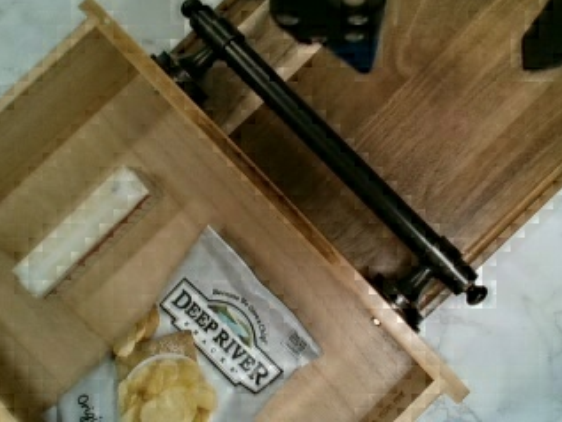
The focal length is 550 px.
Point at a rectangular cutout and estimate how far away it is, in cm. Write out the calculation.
Pixel: (82, 231)
Opposite edges: (24, 286), (139, 173)
Apparent size = √((139 - 24)² + (286 - 173)²) = 161 px
Actual size ≈ 11.5 cm
Depth = focal length · actual size / apparent size = 550 · 11.5 / 161 = 39.3 cm
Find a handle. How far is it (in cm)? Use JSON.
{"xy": [330, 151], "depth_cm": 38.5}
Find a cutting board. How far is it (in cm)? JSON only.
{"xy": [490, 130], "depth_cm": 45.0}
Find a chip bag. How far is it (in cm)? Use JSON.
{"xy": [197, 350], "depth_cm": 39.3}
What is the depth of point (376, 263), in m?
0.443
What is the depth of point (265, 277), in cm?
43.1
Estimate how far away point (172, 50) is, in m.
0.478
